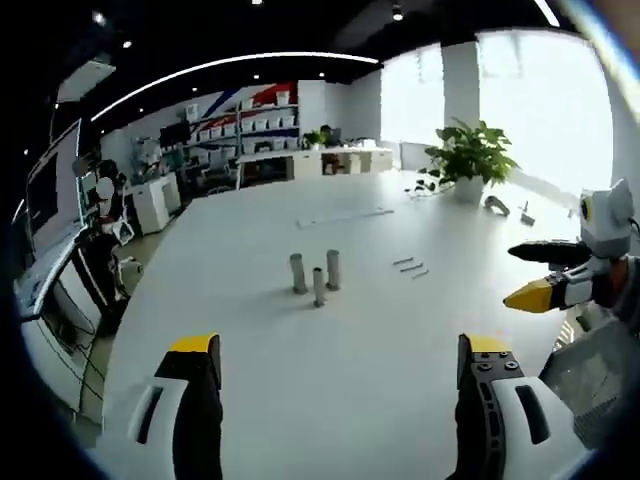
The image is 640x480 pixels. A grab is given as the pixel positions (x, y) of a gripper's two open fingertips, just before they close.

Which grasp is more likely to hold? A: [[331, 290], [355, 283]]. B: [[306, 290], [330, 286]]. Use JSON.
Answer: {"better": "B", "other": "misses"}

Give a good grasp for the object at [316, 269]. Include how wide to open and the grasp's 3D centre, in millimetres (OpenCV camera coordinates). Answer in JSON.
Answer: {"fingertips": [[308, 291], [328, 284]], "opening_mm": 34, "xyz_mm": [-22, 64, 309]}

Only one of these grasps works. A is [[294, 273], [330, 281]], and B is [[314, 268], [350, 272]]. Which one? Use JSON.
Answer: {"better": "B", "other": "misses"}

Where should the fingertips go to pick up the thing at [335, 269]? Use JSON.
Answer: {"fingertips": [[322, 269], [343, 270]]}

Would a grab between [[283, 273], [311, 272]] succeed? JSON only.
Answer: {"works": true}

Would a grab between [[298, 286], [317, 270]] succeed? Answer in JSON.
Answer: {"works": false, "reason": "slips"}

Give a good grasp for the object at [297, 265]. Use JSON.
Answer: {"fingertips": [[288, 283], [305, 263]]}

